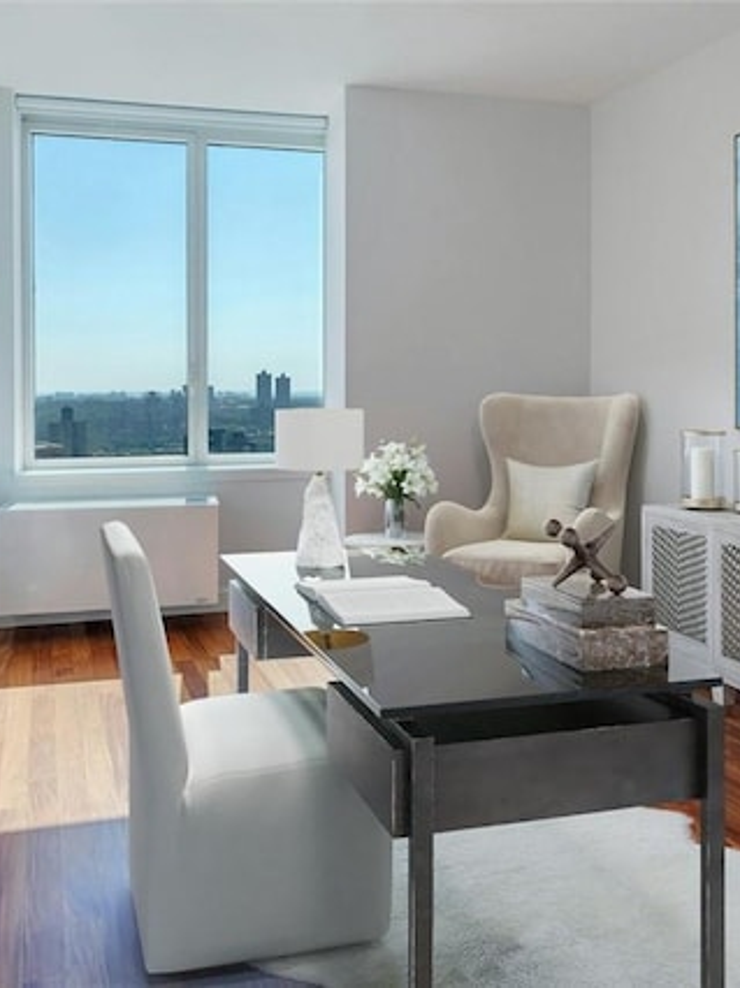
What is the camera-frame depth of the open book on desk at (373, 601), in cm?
255.1
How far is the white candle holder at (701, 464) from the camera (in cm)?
434.4
